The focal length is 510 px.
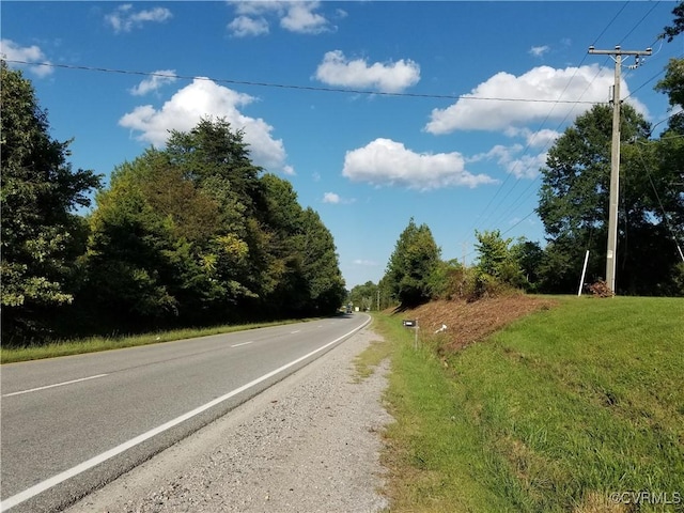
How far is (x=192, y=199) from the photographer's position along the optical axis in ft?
120

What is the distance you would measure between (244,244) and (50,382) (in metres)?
28.8

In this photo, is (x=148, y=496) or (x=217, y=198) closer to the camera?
(x=148, y=496)

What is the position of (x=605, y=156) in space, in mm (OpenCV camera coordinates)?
(25520, -9680, 49062)

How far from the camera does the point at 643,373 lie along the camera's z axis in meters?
8.80

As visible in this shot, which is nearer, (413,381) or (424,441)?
(424,441)

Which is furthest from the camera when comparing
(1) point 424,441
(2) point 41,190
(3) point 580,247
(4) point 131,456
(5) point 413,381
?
(3) point 580,247

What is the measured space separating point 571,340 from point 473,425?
5856 mm

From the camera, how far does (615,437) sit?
745cm

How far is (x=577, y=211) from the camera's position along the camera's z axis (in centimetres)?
4928

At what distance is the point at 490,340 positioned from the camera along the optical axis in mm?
17531

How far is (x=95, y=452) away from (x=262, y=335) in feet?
73.1

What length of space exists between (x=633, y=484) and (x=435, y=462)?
2.33 meters

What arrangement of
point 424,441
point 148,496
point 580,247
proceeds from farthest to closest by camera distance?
point 580,247 > point 424,441 > point 148,496

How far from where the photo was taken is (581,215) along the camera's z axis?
49.4 m

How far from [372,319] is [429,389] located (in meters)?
55.6

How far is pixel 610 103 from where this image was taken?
2047 cm

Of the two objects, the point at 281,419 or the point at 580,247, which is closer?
the point at 281,419

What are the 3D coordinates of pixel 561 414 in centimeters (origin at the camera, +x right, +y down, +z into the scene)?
(387, 278, 892)

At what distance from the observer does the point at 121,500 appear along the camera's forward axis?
14.5 ft

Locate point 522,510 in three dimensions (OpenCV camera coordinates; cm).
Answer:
(170, 239, 477)

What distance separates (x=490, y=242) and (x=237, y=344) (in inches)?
673

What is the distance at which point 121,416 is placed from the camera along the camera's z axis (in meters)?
7.25
